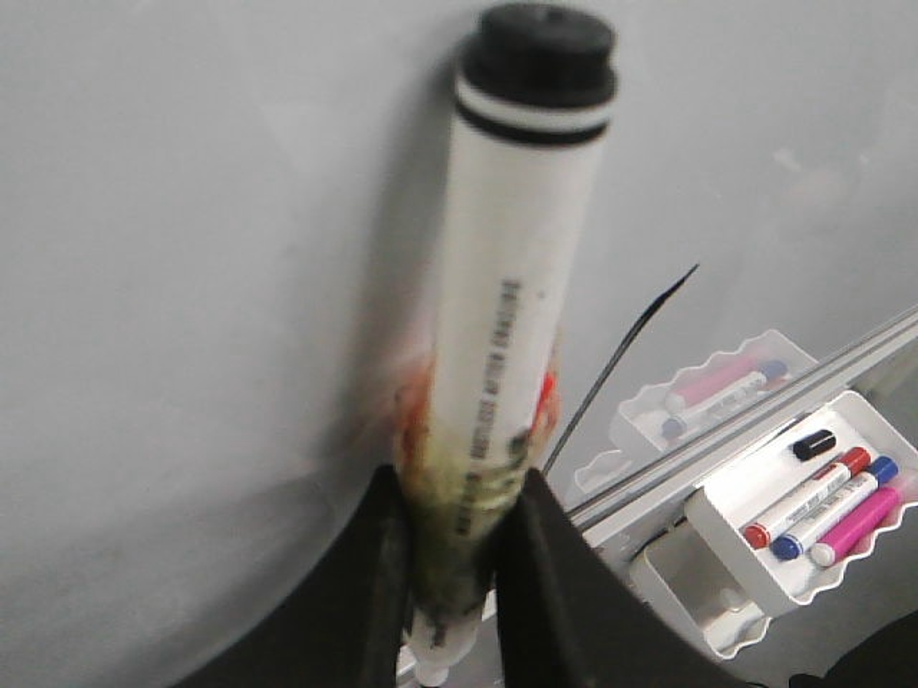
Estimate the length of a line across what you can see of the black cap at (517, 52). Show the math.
Real size: about 1.4 cm
Opposite edges: (466, 48), (608, 61)
Size in pixels = sqrt((608 - 466)^2 + (61 - 48)^2) = 143 px
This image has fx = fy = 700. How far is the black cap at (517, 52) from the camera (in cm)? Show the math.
Distance from the camera = focal length * real size / size in pixels = 700 * 1.4 / 143 = 6.9 cm
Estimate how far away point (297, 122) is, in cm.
7.0
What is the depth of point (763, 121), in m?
0.130
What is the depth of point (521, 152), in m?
0.070
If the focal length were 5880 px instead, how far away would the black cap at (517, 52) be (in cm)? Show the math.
Distance from the camera = focal length * real size / size in pixels = 5880 * 1.4 / 143 = 57.6 cm
